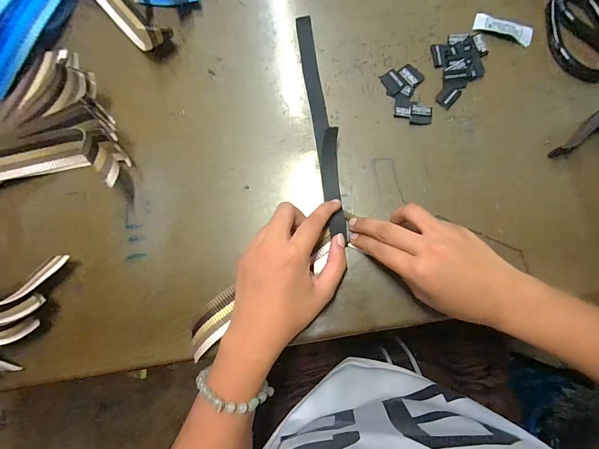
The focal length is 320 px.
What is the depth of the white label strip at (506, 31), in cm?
34.2
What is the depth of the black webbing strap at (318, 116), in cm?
31.9
